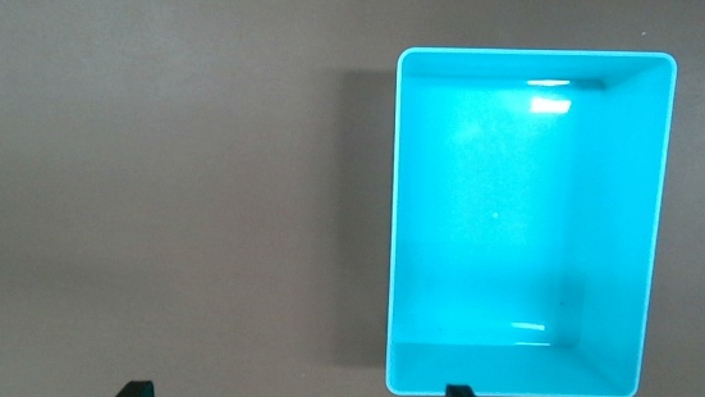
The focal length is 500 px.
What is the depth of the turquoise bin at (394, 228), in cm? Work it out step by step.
Real size: about 25.2 cm
Opposite edges: (392, 218), (658, 228)
Apparent size = sqrt((658 - 392)^2 + (228 - 218)^2) = 266 px
Depth = focal length * real size / apparent size = 500 * 25.2 / 266 = 47.4 cm
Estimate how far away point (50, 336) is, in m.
0.583
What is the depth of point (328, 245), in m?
0.557
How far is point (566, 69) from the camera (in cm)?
47.8
